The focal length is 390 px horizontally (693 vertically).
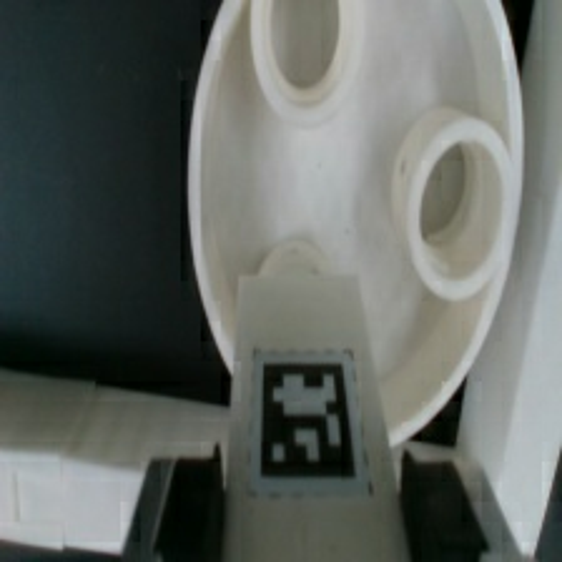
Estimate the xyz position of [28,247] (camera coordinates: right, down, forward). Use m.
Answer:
(-0.098, -0.006, 0.151)

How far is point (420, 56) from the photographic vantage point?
140 mm

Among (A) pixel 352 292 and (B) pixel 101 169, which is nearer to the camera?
(A) pixel 352 292

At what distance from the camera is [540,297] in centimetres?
12.8

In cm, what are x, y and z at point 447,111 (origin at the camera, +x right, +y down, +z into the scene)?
(5.6, -3.2, 13.8)

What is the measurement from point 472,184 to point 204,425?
0.371ft

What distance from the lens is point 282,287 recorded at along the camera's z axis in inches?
3.69

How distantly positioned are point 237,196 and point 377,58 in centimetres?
5.7

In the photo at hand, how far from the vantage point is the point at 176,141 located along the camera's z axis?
0.146 metres

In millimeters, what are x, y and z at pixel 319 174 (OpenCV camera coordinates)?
(13, -21, 145)

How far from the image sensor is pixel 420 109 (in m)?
0.142

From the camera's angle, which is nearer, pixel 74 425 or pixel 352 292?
pixel 352 292

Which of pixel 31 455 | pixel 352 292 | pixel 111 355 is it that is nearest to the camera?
pixel 352 292

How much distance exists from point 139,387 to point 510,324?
14.2cm

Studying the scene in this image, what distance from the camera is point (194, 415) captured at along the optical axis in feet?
0.521

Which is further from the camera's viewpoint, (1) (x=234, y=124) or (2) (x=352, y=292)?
(1) (x=234, y=124)

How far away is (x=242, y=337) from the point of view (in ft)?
0.283

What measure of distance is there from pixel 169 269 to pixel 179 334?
0.016 metres

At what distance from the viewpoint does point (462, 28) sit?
0.445 ft

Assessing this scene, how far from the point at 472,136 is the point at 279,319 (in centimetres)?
8.2

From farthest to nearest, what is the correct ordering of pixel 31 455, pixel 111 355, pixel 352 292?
pixel 111 355 > pixel 31 455 > pixel 352 292

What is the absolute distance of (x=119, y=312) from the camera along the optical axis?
0.516 feet

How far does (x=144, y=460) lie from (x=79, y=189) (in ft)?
0.202
